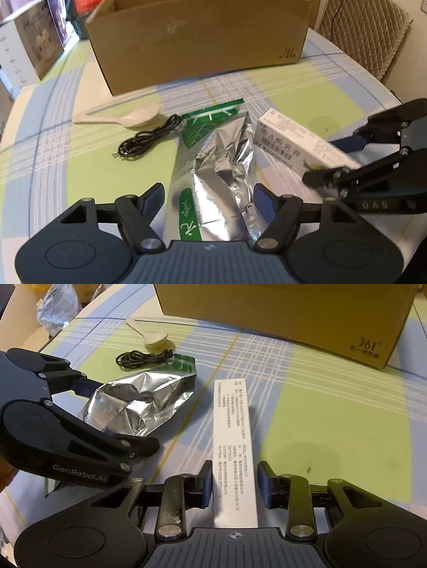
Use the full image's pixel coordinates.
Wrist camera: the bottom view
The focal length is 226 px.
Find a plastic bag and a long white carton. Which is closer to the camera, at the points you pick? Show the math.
Plastic bag: pixel (58, 301), depth ~ 75.6 cm
Long white carton: pixel (233, 433), depth ~ 13.8 cm
Comparison: 13.8 < 75.6
Closer to the camera: long white carton
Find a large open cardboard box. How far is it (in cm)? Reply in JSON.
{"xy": [281, 304], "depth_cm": 22.7}
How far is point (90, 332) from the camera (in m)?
0.333
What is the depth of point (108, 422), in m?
0.161
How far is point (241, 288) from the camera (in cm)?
23.3
